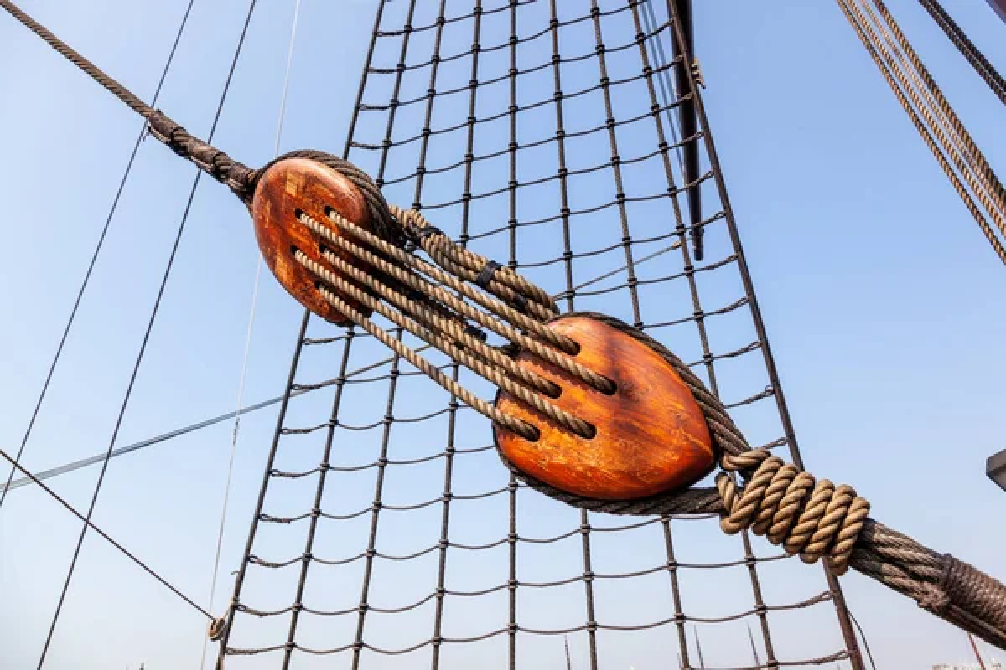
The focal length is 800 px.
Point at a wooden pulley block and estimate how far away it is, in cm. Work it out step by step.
Location: (621, 421)
Opposite edges: (500, 392), (713, 453)
Apparent size = sqrt((713 - 500)^2 + (453 - 392)^2) = 222 px
Real size: about 30.1 cm
Distance from the camera = focal length * real size / apparent size = 800 * 30.1 / 222 = 108.5 cm
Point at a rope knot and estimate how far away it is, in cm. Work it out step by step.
Location: (792, 508)
Opposite edges: (720, 474), (857, 538)
Apparent size = sqrt((857 - 720)^2 + (538 - 474)^2) = 151 px
Real size: about 18.6 cm
Distance from the camera = focal length * real size / apparent size = 800 * 18.6 / 151 = 98.5 cm
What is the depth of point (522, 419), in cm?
113.4
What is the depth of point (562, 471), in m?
1.106
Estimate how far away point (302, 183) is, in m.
1.423
